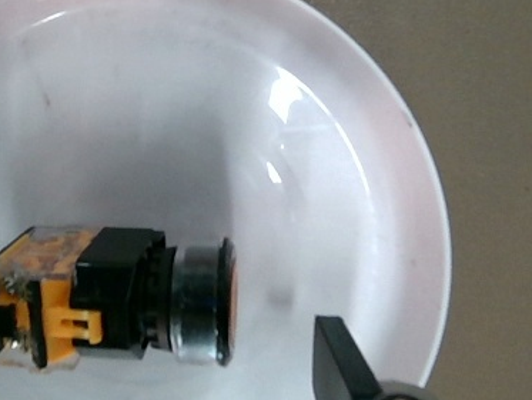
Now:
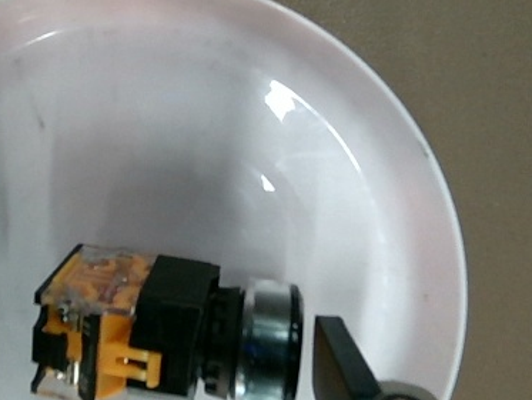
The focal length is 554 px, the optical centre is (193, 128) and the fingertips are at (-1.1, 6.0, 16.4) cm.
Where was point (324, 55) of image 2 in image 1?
[314, 33]
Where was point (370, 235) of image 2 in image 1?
[360, 205]
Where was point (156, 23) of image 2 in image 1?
[154, 4]
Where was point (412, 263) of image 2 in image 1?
[400, 230]
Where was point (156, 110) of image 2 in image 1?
[155, 88]
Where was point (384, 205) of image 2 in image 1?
[372, 174]
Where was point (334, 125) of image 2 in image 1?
[323, 100]
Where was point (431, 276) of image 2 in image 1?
[418, 243]
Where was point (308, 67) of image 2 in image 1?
[299, 46]
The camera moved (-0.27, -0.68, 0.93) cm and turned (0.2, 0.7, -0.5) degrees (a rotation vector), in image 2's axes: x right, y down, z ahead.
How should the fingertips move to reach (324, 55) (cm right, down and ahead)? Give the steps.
Match in image 1: (314, 33)
Lens distortion: small
Without the rotation = (314, 33) rotated by (-0.2, -0.7, 0.5) degrees = (308, 36)
Shift in y = 36 - 55 = -19 px
Pixels from centre = 36 - 128 = -92 px
Depth = (focal length × move down - pixels from centre × move ahead) / shift = (554 × (-0.68) - (-92) × 0.93) / (-19) = (-376.72 - (-85.56)) / (-19) = -291.16 / (-19) = 15.3 cm
Right of the camera = (x - centre x) × depth / focal length = (324 - 193) × 15.3 / 554 = 3.6 cm
Down from the camera = (y - centre y) × depth / focal length = (55 - 128) × 15.3 / 554 = -2.0 cm
From the fingertips = (right, down, depth) - fingertips = (3.6, -2.0, 15.3) - (-1.1, 6.0, 16.4) = (4.7, -8.0, -1.1) cm
Between the fingers? no
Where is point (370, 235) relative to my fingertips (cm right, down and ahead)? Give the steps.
Match in image 1: (360, 205)
Lens distortion: small
Without the rotation = (360, 205) rotated by (-0.2, -0.7, 0.5) degrees = (352, 208)
Shift in y = 208 - 235 = -27 px
Pixels from centre = 208 - 128 = 80 px
Depth = (focal length × move down - pixels from centre × move ahead) / shift = (554 × (-0.68) - 80 × 0.93) / (-27) = (-376.72 - 74.4) / (-27) = -451.12 / (-27) = 16.7 cm
Right of the camera = (x - centre x) × depth / focal length = (370 - 193) × 16.7 / 554 = 5.3 cm
Down from the camera = (y - centre y) × depth / focal length = (235 - 128) × 16.7 / 554 = 3.2 cm
From the fingertips = (right, down, depth) - fingertips = (5.3, 3.2, 16.7) - (-1.1, 6.0, 16.4) = (6.4, -2.8, 0.3) cm
Between the fingers? no
